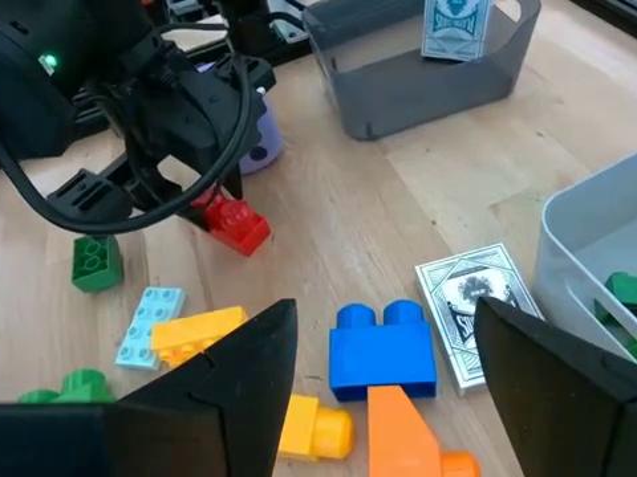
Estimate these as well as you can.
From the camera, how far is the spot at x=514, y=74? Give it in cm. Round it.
As far as I can tell, the spot at x=514, y=74 is 39 cm from the camera.
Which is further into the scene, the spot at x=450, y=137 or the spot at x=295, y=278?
Of the pair the spot at x=450, y=137 and the spot at x=295, y=278, the one farther out is the spot at x=450, y=137.
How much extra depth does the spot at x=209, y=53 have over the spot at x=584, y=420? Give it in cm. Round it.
Compared with the spot at x=584, y=420, the spot at x=209, y=53 is farther from the lens by 48 cm.
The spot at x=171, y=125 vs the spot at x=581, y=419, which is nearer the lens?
Comparing the spot at x=171, y=125 with the spot at x=581, y=419, the nearer to the camera is the spot at x=581, y=419.
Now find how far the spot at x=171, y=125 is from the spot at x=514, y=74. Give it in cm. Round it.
As the crow flies, the spot at x=514, y=74 to the spot at x=171, y=125 is 32 cm.
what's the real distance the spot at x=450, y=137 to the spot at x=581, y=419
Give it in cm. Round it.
A string stretched from the spot at x=450, y=137 to the spot at x=581, y=419 would measure 37 cm.
